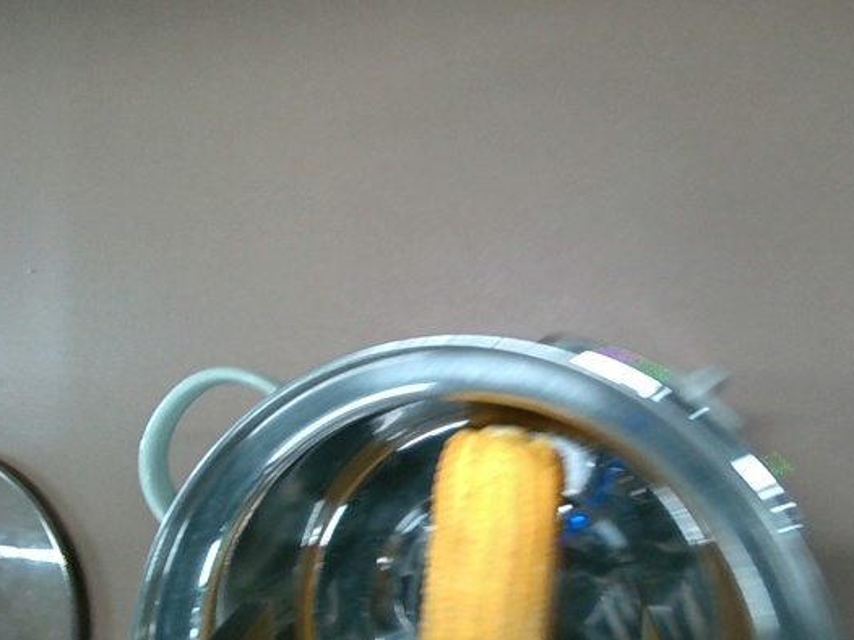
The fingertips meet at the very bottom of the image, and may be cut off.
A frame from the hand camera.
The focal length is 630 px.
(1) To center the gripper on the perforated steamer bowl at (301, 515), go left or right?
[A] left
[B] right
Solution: [A]
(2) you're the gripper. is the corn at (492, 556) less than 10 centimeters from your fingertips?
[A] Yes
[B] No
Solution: [A]
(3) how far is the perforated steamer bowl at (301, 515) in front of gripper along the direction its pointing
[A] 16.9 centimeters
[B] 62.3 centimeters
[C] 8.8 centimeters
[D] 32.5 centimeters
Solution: [C]
